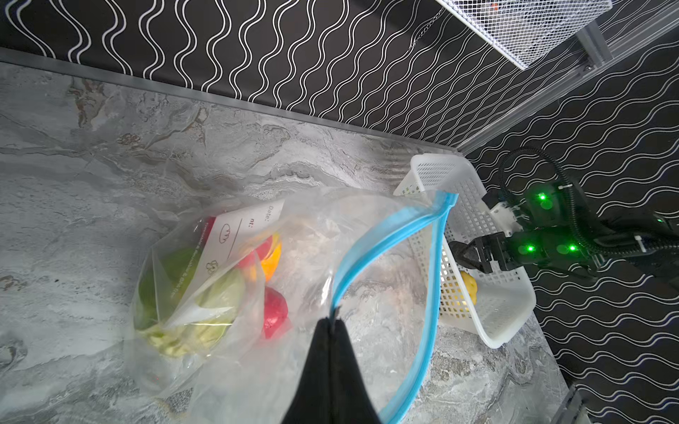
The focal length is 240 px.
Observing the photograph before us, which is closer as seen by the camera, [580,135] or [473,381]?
[473,381]

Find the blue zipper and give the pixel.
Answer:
(386, 239)

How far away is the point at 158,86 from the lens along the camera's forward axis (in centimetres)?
38.5

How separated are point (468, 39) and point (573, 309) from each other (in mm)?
744

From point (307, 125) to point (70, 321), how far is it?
43.1 centimetres

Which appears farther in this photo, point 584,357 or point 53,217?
point 584,357

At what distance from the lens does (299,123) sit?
19.68 inches

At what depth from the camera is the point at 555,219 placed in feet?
1.267

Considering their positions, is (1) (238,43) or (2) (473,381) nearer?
(1) (238,43)

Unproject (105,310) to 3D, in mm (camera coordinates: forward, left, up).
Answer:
(247, 238, -110)

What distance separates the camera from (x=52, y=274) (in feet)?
0.779

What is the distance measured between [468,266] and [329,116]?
450 mm

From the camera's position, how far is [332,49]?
1.424ft

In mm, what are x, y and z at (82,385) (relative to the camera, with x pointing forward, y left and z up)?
(221, 233, -164)

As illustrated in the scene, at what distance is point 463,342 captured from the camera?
0.505 m

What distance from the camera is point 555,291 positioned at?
701 millimetres

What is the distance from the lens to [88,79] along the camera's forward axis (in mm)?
320

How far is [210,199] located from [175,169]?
2.38 inches
